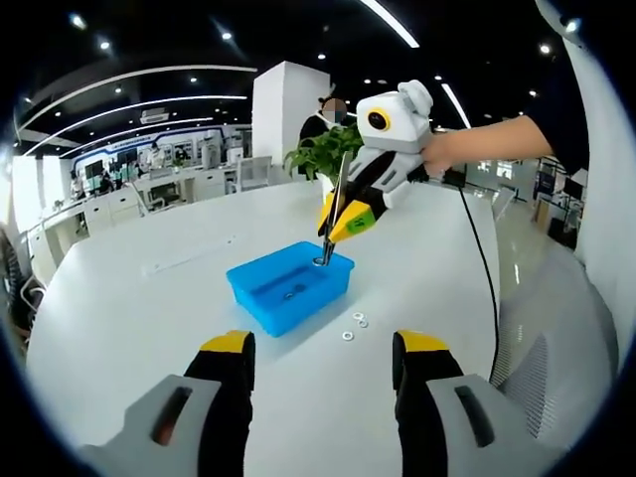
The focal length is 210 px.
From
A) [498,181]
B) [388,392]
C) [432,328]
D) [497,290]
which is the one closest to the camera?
[388,392]

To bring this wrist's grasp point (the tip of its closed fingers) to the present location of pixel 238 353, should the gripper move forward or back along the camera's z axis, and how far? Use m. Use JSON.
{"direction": "back", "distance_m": 0.035}

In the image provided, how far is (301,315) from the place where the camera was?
0.880 feet

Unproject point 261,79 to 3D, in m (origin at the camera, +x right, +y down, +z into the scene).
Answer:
(-1.084, -2.875, 2.845)

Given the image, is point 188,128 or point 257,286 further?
point 188,128

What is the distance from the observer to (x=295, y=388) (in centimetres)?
18.1

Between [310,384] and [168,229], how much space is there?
0.671 m

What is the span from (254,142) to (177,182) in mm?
1587

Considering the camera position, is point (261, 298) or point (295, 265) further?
point (295, 265)

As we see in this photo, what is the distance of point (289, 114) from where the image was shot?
2.852 m

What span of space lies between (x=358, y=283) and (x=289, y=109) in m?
3.291

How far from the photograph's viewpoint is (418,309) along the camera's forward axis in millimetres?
292

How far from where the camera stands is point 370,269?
1.317 feet

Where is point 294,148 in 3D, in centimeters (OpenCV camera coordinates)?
(-44.1, -145.0, 312.4)

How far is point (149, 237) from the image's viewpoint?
516 millimetres

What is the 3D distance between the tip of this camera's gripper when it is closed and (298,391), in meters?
0.122

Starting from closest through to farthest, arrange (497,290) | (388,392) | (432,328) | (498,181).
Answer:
(388,392)
(432,328)
(497,290)
(498,181)

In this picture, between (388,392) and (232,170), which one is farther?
(232,170)

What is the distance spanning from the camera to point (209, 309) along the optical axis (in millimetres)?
279

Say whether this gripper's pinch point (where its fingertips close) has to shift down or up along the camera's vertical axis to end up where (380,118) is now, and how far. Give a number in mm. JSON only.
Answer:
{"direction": "up", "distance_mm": 181}

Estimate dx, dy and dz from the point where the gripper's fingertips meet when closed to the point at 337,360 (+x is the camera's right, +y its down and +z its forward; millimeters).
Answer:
(14, 84, 101)

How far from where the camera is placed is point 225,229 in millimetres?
584

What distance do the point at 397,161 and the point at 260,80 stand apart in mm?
4023

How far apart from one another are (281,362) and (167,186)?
3.886 meters

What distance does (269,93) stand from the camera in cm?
282.1

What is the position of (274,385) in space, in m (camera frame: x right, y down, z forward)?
(-0.051, 0.157, 0.181)

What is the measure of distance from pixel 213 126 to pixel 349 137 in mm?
5981
